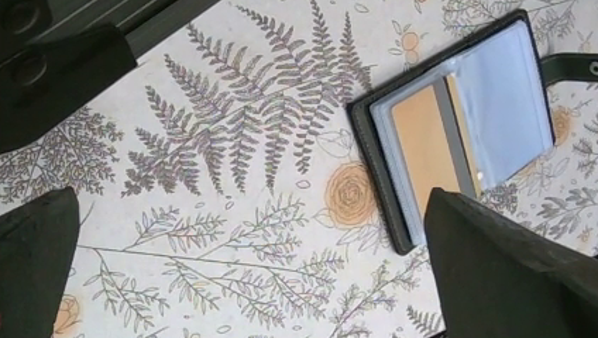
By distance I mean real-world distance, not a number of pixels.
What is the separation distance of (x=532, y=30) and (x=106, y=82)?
36.7 cm

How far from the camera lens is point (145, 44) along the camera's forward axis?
0.388 ft

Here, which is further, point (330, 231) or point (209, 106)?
point (330, 231)

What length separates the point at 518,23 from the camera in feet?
1.32

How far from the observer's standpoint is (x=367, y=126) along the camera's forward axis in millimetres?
355

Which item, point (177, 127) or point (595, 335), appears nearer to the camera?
point (595, 335)

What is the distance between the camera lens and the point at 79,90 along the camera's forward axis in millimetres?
110

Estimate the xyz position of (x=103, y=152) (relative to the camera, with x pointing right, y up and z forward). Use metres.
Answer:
(-0.092, 0.008, 0.281)

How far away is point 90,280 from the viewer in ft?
0.94

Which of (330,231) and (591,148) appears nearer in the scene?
(330,231)

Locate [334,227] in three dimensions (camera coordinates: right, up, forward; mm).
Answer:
(20, -34, 360)

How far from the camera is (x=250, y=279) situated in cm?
33.5

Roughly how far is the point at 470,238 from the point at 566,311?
0.124ft

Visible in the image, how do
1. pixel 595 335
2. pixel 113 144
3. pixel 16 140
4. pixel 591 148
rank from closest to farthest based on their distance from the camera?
pixel 595 335
pixel 16 140
pixel 113 144
pixel 591 148

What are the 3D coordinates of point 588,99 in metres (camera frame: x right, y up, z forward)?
(0.218, 0.054, 0.468)

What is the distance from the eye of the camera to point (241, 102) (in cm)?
31.4

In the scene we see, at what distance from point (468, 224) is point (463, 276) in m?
0.01

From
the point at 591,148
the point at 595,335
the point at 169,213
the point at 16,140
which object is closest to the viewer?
the point at 595,335

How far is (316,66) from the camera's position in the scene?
335 mm

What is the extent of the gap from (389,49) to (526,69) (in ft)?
0.37

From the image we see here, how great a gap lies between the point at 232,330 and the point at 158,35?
243mm

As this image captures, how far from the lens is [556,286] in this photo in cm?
9.0

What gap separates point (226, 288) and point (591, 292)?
0.847 ft
